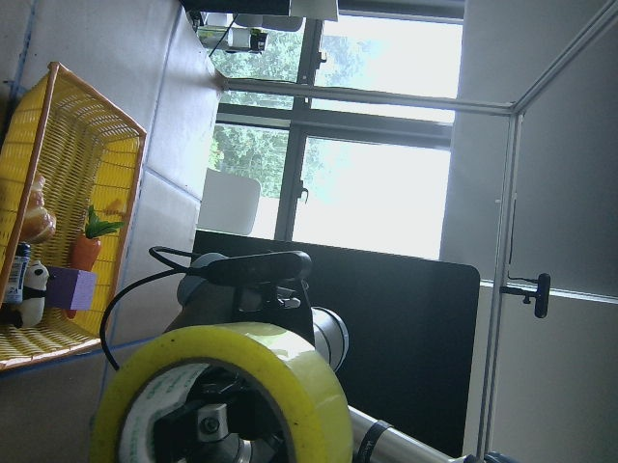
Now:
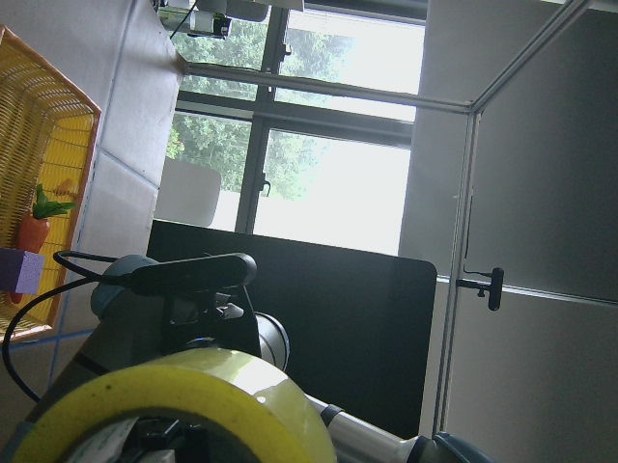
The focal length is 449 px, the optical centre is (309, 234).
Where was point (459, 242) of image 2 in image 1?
[502, 249]
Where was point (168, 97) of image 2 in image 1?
[208, 113]
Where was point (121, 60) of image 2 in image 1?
[164, 82]
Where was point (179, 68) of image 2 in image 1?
[218, 84]
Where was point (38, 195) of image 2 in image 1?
[90, 215]
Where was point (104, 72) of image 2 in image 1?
[148, 95]
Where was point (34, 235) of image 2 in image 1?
[87, 254]
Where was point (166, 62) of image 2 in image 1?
[206, 79]
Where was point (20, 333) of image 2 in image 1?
[75, 347]
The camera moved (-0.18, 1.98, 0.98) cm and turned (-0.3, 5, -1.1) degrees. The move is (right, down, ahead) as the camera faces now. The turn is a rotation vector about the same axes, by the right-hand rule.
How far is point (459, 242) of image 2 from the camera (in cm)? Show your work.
In image 1: (502, 249)
Lens distortion: small
Corrected for the turn = (502, 249) rotated by (0.3, -5, 1.1) degrees = (457, 249)
Shift in y = 249 - 242 = 7 px, too small to triangulate
Estimated depth ~ 127.2 cm
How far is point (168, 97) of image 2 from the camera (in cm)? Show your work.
In image 1: (208, 113)
Lens distortion: small
Corrected for the turn = (208, 113) rotated by (0.3, -5, 1.1) degrees = (168, 105)
Shift in y = 105 - 97 = 8 px, too small to triangulate
Estimated depth ~ 131.8 cm
